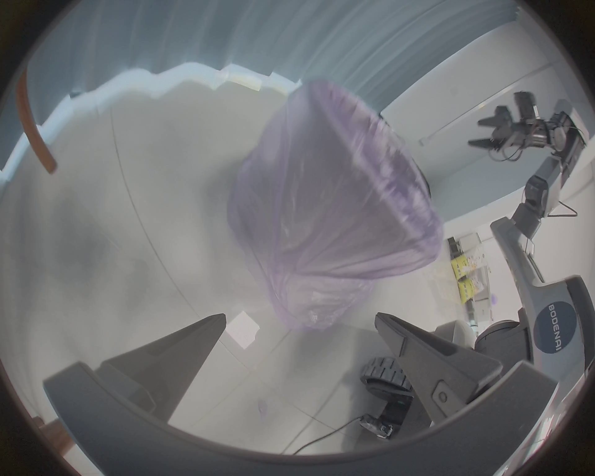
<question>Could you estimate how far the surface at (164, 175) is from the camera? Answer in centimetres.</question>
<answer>23.6 centimetres</answer>
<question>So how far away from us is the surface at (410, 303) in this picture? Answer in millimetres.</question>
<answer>528 millimetres</answer>
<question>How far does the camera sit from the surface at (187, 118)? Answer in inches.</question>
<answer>11.8 inches</answer>
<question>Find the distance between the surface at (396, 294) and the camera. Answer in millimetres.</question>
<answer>497 millimetres</answer>
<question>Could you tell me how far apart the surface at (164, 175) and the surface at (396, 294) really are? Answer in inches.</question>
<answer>28.6 inches</answer>
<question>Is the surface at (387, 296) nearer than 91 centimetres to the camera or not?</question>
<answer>yes</answer>
